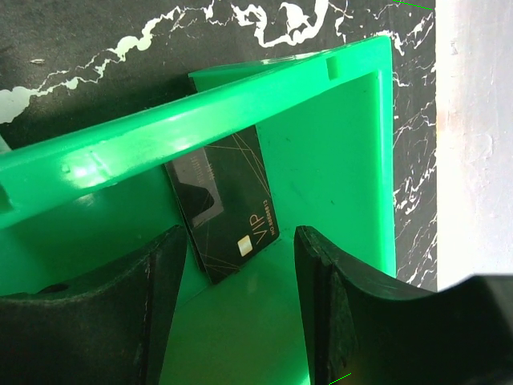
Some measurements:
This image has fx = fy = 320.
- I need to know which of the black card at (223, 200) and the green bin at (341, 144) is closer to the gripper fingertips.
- The black card
